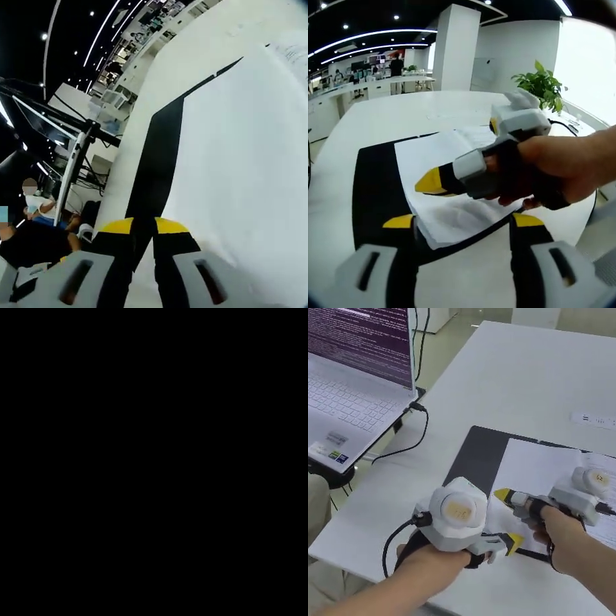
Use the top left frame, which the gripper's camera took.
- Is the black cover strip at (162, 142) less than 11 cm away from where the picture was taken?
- Nope.
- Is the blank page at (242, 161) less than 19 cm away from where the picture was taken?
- Yep.
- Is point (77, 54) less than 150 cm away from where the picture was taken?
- Nope.
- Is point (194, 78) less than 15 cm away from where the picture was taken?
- Nope.
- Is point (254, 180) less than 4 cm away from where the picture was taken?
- Nope.
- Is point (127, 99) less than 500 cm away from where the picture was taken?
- Yep.
